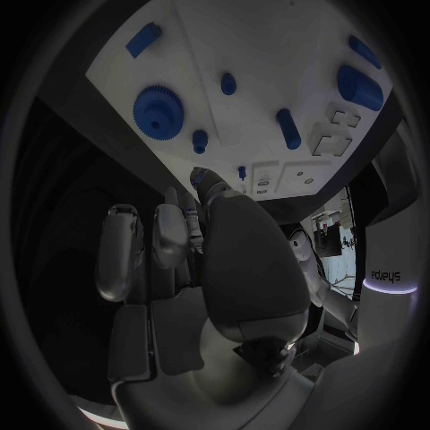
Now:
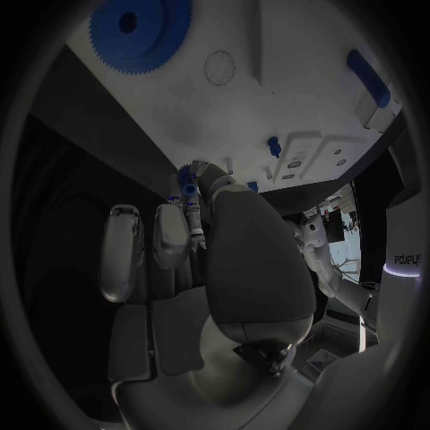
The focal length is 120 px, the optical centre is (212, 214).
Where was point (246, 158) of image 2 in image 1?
[225, 178]
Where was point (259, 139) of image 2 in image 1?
[231, 167]
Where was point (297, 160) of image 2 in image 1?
[264, 180]
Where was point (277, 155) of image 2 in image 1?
[242, 178]
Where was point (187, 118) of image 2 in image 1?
[185, 157]
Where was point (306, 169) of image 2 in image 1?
[277, 186]
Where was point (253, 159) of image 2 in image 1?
[231, 179]
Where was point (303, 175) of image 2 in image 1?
[276, 190]
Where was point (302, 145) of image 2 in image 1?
[264, 171]
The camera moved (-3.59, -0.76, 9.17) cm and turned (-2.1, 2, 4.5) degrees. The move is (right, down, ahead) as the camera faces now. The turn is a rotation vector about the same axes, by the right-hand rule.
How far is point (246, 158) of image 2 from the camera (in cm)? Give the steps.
Match in image 1: (225, 178)
Lens distortion: too large to triangulate
Estimated depth ≈ 16.6 cm
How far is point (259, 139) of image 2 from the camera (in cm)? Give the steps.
Match in image 1: (231, 167)
Lens distortion: too large to triangulate
Estimated depth ≈ 13.3 cm
